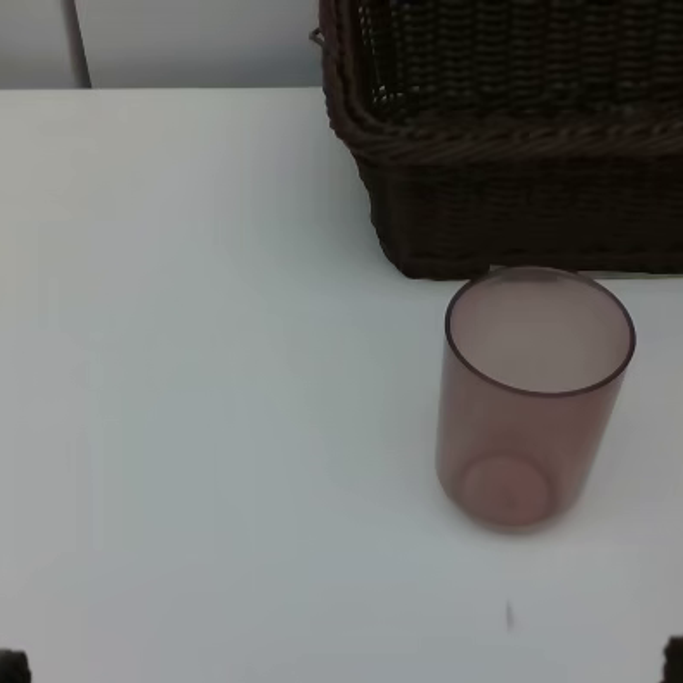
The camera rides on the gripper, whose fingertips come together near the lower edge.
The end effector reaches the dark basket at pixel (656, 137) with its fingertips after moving 14.4 cm right, 1.0 cm up and 36.1 cm forward.
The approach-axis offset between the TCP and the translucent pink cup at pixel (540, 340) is 28.4 cm.
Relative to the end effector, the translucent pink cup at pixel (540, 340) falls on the right.
